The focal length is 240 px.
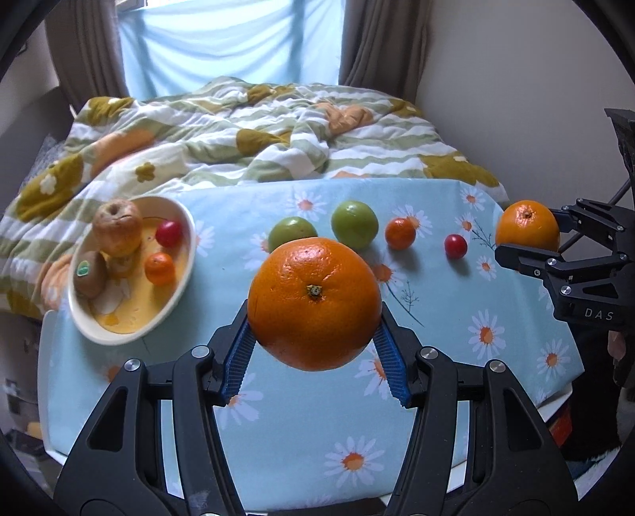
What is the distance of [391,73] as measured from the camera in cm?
111.2

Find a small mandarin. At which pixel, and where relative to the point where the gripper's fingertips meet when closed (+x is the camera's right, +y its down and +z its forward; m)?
(160, 269), offset (-0.158, -0.008, 0.081)

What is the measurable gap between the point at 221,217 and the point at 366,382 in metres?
0.256

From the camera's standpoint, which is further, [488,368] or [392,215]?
[392,215]

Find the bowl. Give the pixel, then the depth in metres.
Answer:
(147, 309), 0.210 metres

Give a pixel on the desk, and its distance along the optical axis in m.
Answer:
[298,421], 0.172 m

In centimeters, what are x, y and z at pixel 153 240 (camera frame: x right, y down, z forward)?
(-20.6, -0.2, 26.1)

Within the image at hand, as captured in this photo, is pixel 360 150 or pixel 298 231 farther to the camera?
pixel 360 150

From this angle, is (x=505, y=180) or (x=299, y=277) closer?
(x=299, y=277)

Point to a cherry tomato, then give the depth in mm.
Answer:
[168, 232], 244 mm

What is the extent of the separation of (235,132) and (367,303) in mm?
714

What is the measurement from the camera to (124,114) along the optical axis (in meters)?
0.609

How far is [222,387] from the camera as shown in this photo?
2.48 inches

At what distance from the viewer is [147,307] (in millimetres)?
211

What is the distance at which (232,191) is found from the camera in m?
0.328

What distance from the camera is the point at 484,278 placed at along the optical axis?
27.1 centimetres

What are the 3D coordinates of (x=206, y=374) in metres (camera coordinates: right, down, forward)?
(-0.036, 0.043, 0.067)

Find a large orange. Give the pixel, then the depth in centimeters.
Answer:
(314,303), 8.3 centimeters

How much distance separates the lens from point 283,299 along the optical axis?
84 mm

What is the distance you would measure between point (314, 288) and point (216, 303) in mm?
185

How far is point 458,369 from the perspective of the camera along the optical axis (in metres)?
0.068

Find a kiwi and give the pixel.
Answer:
[89, 274]

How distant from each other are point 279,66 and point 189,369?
1530 mm
